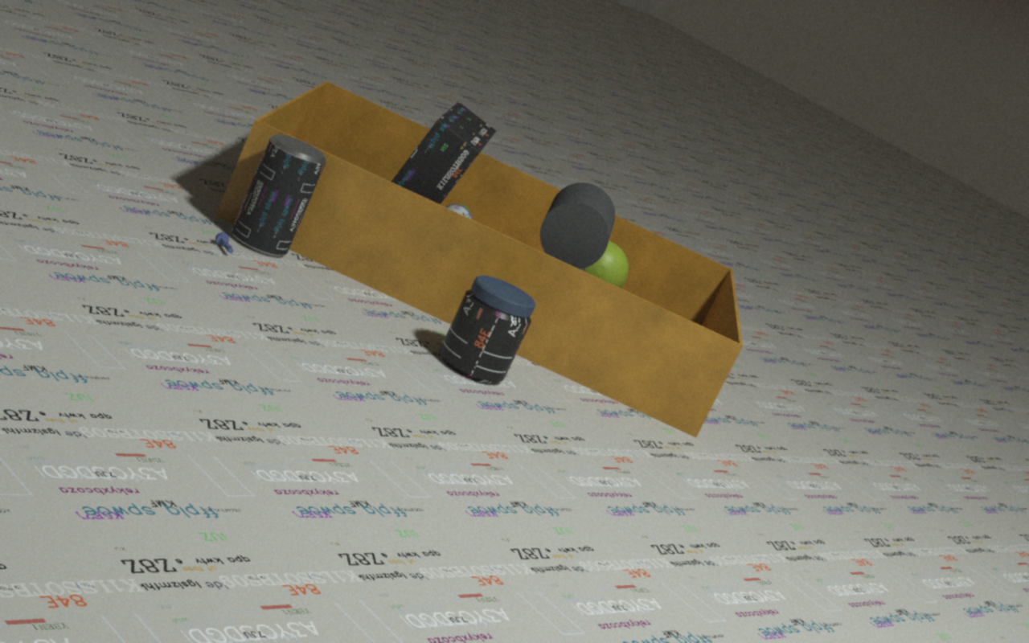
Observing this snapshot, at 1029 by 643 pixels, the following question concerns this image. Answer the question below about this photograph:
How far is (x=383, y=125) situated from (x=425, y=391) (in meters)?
0.689

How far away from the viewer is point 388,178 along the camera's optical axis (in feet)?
7.613

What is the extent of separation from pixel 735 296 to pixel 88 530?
1161 mm

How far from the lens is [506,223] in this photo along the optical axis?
2.320m

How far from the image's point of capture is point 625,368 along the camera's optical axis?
6.378ft

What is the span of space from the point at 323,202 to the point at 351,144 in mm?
398

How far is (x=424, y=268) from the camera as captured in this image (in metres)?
1.938

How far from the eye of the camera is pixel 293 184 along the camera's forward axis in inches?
73.28

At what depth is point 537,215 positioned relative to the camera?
231.4cm

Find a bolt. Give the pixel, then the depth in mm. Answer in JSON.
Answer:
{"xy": [223, 241], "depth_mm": 1840}

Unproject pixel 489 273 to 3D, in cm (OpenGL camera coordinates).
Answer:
(-2.8, 5.4, -193.2)

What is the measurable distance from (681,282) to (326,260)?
0.574 m

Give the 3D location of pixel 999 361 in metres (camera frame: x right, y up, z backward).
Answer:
(0.923, -0.076, -3.274)

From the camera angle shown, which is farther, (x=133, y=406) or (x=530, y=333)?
(x=530, y=333)

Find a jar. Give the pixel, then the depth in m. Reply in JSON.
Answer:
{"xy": [487, 329], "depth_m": 1.779}

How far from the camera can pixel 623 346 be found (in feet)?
6.358

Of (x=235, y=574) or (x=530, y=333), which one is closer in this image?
(x=235, y=574)

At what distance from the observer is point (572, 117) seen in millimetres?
3782
